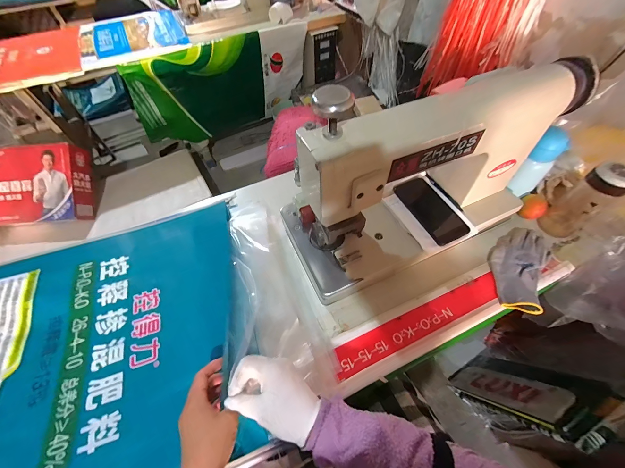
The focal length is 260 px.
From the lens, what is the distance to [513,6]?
780 millimetres

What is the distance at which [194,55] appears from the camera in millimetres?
1234

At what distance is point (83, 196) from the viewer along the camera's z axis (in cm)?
121.4

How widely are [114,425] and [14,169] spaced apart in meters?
1.415

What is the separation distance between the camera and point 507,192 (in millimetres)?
583

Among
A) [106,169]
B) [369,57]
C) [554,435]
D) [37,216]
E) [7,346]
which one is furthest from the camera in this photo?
[106,169]

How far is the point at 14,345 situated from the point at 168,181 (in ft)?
3.836

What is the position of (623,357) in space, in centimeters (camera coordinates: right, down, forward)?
(74.6, 29.6, 63.4)

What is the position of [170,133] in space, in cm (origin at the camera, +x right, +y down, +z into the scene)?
(-82.8, -58.3, 153.9)

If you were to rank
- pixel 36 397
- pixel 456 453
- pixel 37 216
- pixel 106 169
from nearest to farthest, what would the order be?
pixel 456 453 → pixel 36 397 → pixel 37 216 → pixel 106 169

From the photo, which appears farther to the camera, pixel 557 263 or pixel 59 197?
pixel 59 197

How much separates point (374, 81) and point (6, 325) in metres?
1.760

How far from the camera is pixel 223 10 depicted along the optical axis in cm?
133.6

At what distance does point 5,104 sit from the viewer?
169.0 centimetres

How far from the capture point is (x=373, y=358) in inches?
18.31

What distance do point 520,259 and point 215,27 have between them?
1563 mm

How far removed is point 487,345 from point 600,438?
1.720 feet

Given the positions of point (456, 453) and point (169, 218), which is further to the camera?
point (169, 218)

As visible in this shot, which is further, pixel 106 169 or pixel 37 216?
pixel 106 169

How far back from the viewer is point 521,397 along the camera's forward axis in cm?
74.1

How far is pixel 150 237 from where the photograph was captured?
1.895 feet

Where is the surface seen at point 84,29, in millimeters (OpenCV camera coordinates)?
(-1096, -982, 1273)

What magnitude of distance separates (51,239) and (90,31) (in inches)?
39.21
